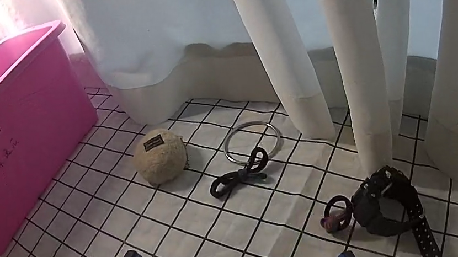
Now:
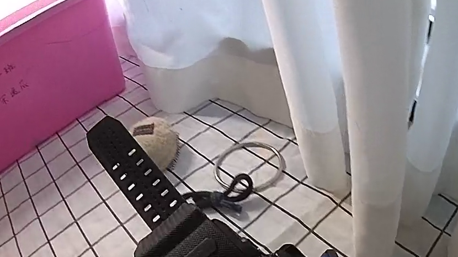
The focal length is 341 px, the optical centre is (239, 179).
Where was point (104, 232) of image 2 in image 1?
[158, 239]
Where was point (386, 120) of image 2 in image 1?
[373, 74]
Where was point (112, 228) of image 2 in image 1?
[163, 233]
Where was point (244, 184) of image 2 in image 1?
[259, 156]
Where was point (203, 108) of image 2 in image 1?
[184, 111]
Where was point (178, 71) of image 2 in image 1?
[157, 85]
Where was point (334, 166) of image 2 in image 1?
[325, 119]
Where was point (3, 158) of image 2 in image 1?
[12, 220]
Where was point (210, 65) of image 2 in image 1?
[181, 72]
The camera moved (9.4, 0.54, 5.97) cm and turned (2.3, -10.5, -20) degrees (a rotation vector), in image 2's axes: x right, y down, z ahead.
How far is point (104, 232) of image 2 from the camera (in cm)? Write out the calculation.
Match in image 1: (158, 239)
Lens distortion: too large to triangulate
Depth ≈ 32.2 cm
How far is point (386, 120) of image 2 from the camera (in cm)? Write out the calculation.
Match in image 1: (373, 74)
Lens distortion: too large to triangulate
Depth ≈ 16.9 cm
